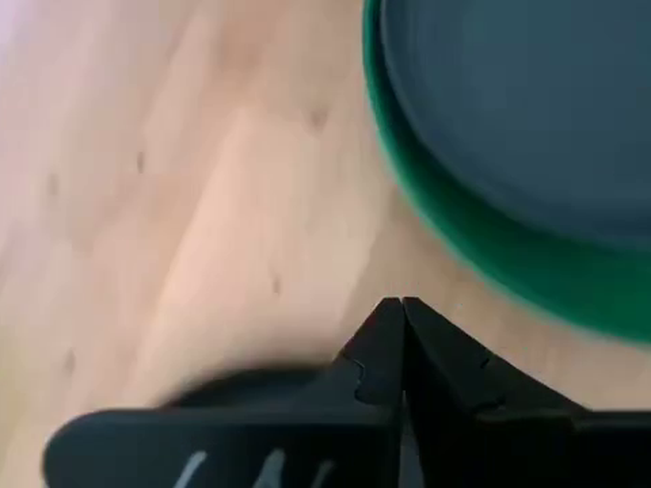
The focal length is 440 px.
Depth-wise, pixel (380, 91) or pixel (244, 254): which comes first? Tell me briefly.
Pretty sure it's pixel (380, 91).
What distance separates pixel (377, 283) from the camera? Measure in inches. Tell me briefly.
Depth: 8.6 inches.
Give me the range from the camera to pixel (121, 206). Measure in inches. Tell me briefly.
About 9.6 inches.
What is the depth value of pixel (259, 41)? Measure in inches. Tell me briefly.
Depth: 9.5 inches.
Find the distance between pixel (430, 279) and the camera. Measure in inches. Tell me briefly.
It's roughly 8.5 inches from the lens.
Please compute the straight-line distance between pixel (430, 279) and pixel (377, 283). Measure in inches. Tell me briefly.
Looks like 1.0 inches.
Tell me the distance from the camera to pixel (30, 429). Measure in inches. Tell me briefly.
Depth: 9.4 inches.
